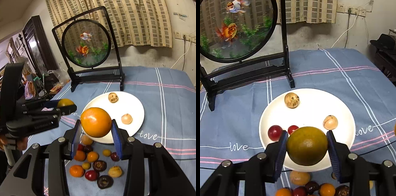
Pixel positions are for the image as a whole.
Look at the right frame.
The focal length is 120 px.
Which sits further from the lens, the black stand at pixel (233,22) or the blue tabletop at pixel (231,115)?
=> blue tabletop
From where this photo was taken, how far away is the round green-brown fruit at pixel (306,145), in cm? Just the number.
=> 9.5
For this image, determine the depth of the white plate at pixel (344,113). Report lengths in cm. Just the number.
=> 33.3
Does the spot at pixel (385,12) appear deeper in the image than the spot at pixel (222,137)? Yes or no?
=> Yes.
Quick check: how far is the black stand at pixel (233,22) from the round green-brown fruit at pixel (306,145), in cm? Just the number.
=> 39.5
